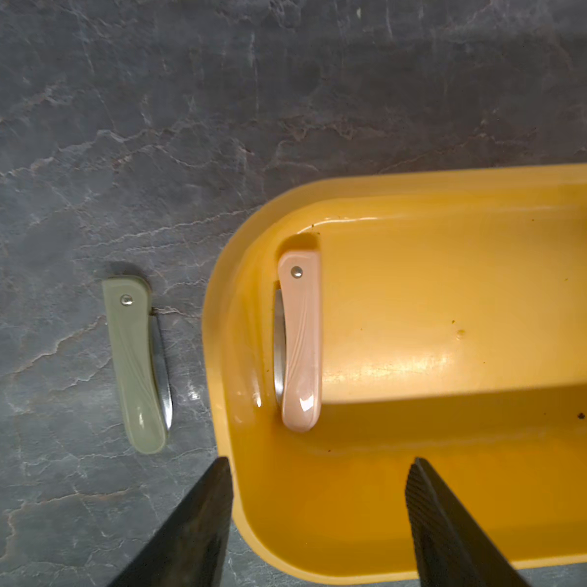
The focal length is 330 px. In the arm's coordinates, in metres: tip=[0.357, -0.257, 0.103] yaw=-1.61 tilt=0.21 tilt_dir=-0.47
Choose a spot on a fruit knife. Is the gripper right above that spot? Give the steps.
Fruit knife: at (300, 346)
Spot straight below the gripper: (299, 349)
Error right in the image ≈ 0.000 m
Error up in the image ≈ 0.001 m
Image right, in the arm's axes = (cos(yaw), sin(yaw)) = (cos(-1.61), sin(-1.61)) = (-0.039, -0.999)
Image up, in the arm's axes = (-sin(yaw), cos(yaw)) = (0.999, -0.039)
Move = error right × image right + error up × image up = 0.000 × (-0.039, -0.999) + 0.001 × (0.999, -0.039) = (0.001, 0.000) m
New position = tip + move = (0.357, -0.257) + (0.001, 0.000) = (0.358, -0.257) m
Distance to move = √(0.001² + 0.000²) = 0.001 m
Lined up (within 0.02 m)? 0.001 < 0.02, so yes
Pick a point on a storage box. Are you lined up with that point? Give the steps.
Storage box: at (346, 508)
Spot straight below the gripper: (299, 349)
Error right in the image ≈ 0.020 m
Error up in the image ≈ -0.064 m
Image right, in the arm's axes = (cos(yaw), sin(yaw)) = (cos(-1.61), sin(-1.61)) = (-0.039, -0.999)
Image up, in the arm's axes = (-sin(yaw), cos(yaw)) = (0.999, -0.039)
Move = error right × image right + error up × image up = 0.020 × (-0.039, -0.999) + (-0.064) × (0.999, -0.039) = (-0.065, -0.017) m
New position = tip + move = (0.357, -0.257) + (-0.065, -0.017) = (0.292, -0.274) m
Distance to move = √((-0.065)² + (-0.017)²) = 0.067 m
Lined up (within 0.02 m)? 0.067 ≥ 0.02, so no
